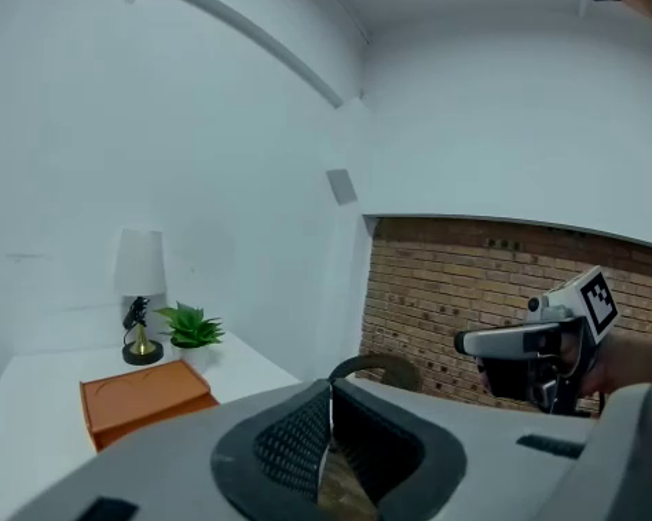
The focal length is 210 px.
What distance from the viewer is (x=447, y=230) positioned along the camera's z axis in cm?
114.0

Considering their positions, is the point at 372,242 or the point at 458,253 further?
the point at 372,242

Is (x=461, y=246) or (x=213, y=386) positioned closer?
(x=213, y=386)

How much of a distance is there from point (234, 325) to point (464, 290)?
4.014 ft

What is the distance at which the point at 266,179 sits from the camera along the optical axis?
92.3 cm

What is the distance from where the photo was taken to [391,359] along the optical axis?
3.297 ft

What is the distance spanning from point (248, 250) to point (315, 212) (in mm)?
488

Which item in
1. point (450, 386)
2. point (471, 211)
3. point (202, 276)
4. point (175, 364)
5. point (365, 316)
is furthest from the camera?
point (365, 316)

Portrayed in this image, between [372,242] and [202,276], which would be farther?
[372,242]

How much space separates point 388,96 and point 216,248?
1.465 m

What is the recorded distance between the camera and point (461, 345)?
0.173 m

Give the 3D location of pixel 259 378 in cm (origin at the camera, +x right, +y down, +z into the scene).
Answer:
(-19.4, 34.0, 52.8)

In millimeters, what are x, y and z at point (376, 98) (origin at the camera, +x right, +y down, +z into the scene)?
(356, -1176, 1286)

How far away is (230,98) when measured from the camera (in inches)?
28.40

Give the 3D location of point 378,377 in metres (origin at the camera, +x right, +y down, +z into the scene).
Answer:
(0.381, 0.831, 1.320)

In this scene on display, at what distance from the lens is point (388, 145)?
47.76 inches

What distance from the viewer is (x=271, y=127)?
904 mm

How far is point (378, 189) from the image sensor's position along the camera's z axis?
1239mm

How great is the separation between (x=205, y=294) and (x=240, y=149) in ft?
2.041

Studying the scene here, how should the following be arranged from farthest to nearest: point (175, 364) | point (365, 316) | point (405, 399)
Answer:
point (365, 316) > point (175, 364) > point (405, 399)

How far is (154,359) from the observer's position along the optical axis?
0.477 m

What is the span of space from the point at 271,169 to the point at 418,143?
85.9 cm

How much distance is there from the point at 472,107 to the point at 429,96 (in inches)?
11.06
